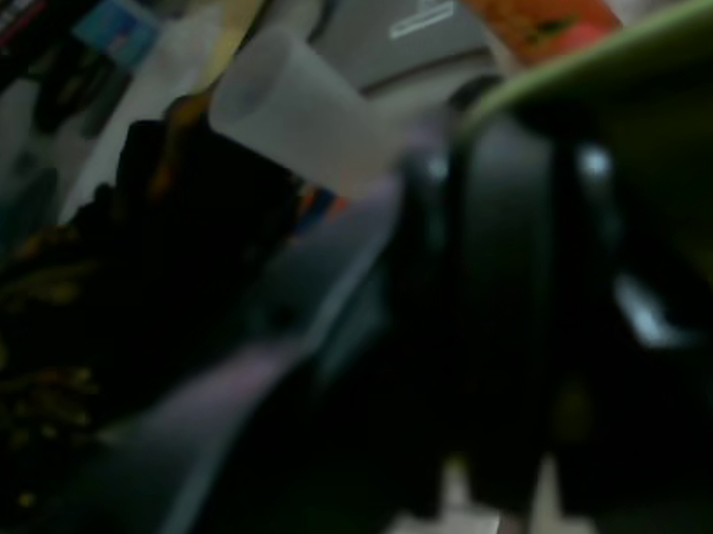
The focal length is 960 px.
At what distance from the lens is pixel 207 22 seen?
1.040 metres

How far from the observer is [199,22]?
41.71 inches

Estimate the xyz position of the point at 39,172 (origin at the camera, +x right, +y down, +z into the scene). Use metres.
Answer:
(-0.376, -0.116, 1.237)

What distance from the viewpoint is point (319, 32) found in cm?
92.1

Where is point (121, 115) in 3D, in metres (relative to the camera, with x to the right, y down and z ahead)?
(-0.254, -0.169, 1.115)

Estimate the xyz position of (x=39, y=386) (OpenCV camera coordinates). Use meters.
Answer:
(-0.278, 0.107, 0.921)

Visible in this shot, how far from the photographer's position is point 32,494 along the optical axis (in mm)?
853

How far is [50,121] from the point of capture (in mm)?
1307

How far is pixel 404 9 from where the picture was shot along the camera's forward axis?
813 mm

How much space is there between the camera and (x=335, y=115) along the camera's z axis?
2.181 ft

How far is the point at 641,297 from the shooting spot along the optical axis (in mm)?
84

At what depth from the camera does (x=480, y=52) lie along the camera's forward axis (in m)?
0.695
